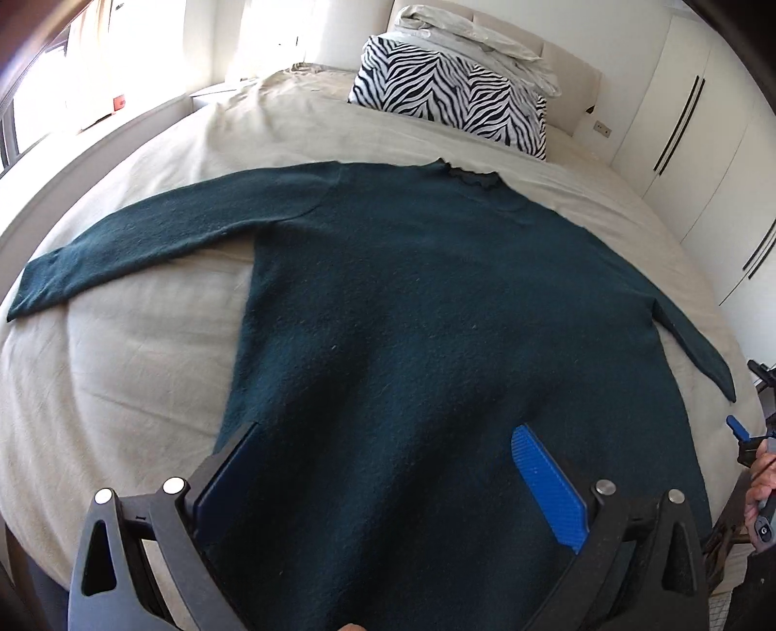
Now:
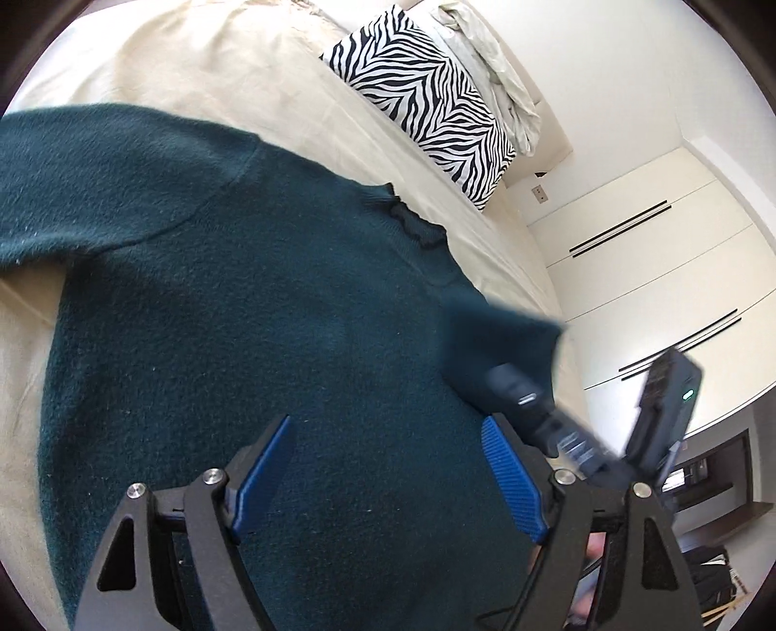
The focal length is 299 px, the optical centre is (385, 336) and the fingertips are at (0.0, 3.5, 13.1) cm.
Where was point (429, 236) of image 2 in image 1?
[488, 181]
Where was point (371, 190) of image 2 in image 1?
[429, 166]
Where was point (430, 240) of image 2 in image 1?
[491, 183]
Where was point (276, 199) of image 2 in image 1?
[365, 187]
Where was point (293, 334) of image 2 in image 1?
[400, 242]
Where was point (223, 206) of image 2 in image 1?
[335, 196]
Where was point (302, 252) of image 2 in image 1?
[394, 207]
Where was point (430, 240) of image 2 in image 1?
[491, 184]
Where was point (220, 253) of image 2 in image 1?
[343, 215]
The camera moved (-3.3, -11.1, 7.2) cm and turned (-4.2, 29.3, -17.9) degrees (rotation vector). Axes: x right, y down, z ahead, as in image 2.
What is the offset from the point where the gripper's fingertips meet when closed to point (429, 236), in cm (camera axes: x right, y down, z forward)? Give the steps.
In image 1: (488, 181)
Lens distortion: too large to triangulate
Depth by eye ≈ 32.5 cm
Right of the camera ≈ 5.0 cm
Down from the camera ≈ -11.4 cm
From the fingertips = (right, down, depth) − fingertips = (5.0, -11.4, 32.5) − (0.0, 3.5, 13.1) = (5.0, -14.9, 19.4) cm
Would the fingertips close on that exact spot? no
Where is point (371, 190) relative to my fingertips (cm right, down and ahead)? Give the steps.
In image 1: (429, 166)
Lens distortion: too large to triangulate
Depth by eye ≈ 27.0 cm
Right of the camera ≈ -1.4 cm
Down from the camera ≈ -14.4 cm
From the fingertips = (right, down, depth) − fingertips = (-1.4, -14.4, 27.0) − (0.0, 3.5, 13.1) = (-1.4, -17.9, 13.9) cm
Would the fingertips close on that exact spot? no
